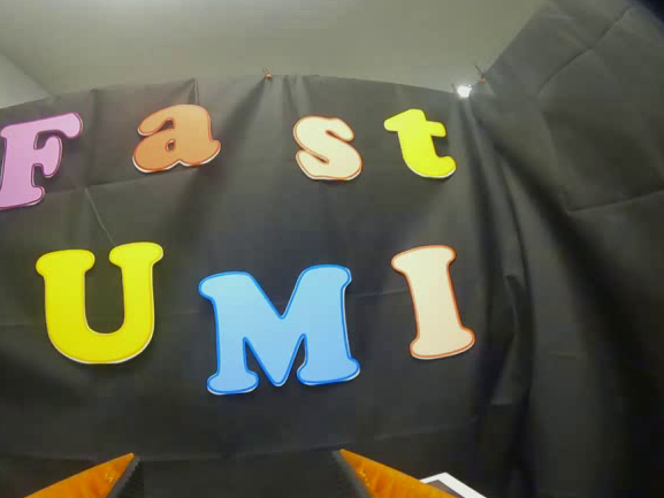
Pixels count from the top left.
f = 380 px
Prompt: How far away from the viewer does point [275, 281] sit?
(a) 84.3 centimeters (b) 137.3 centimeters
Response: a

Prompt: Identify whichever of point [192, 306] and point [376, 260] lies farther from the camera.
(a) point [192, 306] (b) point [376, 260]
Response: b

Prompt: Work out how far point [38, 392] is from point [376, 260].
(a) 330.6 centimeters (b) 47.6 centimeters (c) 90.8 centimeters (d) 173.3 centimeters
Response: c

Prompt: Distance from point [192, 306] to point [437, 101]?
(a) 193.8 centimeters (b) 106.7 centimeters
Response: b

